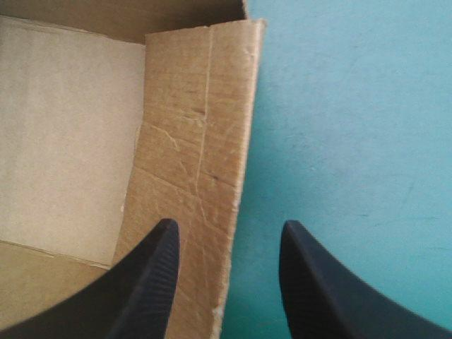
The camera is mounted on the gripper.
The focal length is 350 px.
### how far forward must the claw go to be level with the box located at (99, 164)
Approx. 137 mm

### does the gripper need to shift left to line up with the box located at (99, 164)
Yes

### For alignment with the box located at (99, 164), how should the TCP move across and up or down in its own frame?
Left by 95 mm, down by 27 mm

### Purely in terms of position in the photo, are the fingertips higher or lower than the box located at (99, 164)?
Lower

